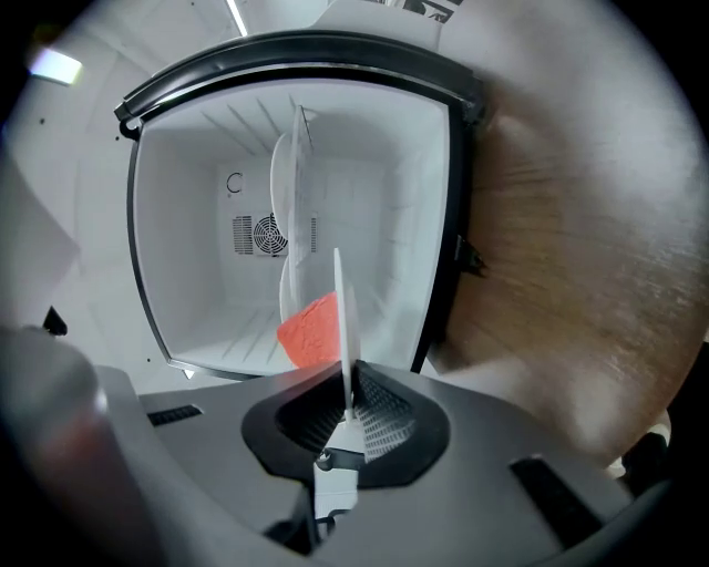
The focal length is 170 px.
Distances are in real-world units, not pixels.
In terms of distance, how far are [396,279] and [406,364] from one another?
14.5cm

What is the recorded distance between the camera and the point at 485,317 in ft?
0.510

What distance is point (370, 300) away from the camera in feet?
1.325

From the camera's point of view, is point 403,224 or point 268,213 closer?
point 403,224

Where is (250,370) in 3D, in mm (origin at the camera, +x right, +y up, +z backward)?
(-157, -132, -218)

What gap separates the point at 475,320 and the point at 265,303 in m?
0.428

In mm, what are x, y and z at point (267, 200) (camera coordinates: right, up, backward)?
(-186, 183, -318)

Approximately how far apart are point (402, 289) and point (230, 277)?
395mm

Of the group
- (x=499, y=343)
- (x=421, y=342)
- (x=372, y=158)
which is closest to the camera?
(x=499, y=343)

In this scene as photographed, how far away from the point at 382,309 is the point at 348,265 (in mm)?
127

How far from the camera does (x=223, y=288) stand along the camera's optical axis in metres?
0.359

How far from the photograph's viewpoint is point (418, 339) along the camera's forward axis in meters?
0.213

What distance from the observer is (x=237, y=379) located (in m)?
0.215

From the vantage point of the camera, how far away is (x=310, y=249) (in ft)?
1.162

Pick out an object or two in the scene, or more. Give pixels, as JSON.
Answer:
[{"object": "red slice", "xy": [311, 331]}, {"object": "plate", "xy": [346, 322]}]

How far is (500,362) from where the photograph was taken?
131mm

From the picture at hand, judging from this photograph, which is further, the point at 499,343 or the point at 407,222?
the point at 407,222

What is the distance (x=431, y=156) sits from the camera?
166mm
